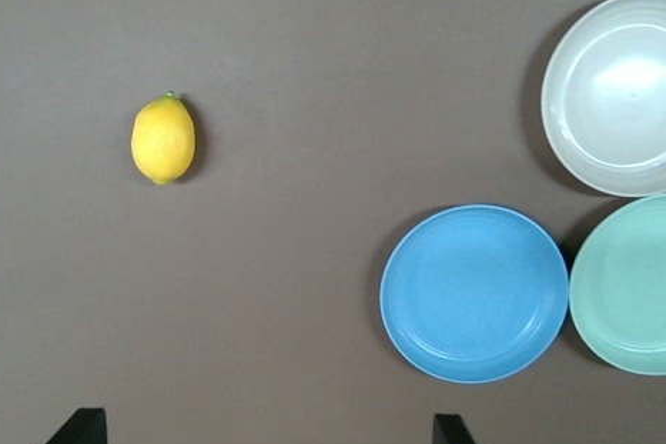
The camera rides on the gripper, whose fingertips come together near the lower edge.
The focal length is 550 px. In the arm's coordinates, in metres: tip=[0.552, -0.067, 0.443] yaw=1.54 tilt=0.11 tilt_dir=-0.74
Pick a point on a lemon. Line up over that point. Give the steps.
Lemon: pixel (163, 146)
Where the gripper would land: (324, 219)
Offset right in the picture: about -0.154 m
Offset up in the picture: about 0.083 m
Picture right, in the arm's axes = (cos(yaw), sin(yaw)) = (cos(1.54), sin(1.54)) = (0.031, 1.000)
Picture up, in the arm's axes = (-sin(yaw), cos(yaw)) = (-1.000, 0.031)
Move = offset right * picture right + offset up * picture up = -0.154 * (0.031, 1.000) + 0.083 * (-1.000, 0.031) = (-0.088, -0.151) m
New position = tip + move = (0.552, -0.067) + (-0.088, -0.151) = (0.464, -0.218) m
Length of the move = sqrt((-0.088)^2 + (-0.151)^2) = 0.175 m
Lined up to begin with (within 0.02 m)? 0.175 >= 0.02, so no
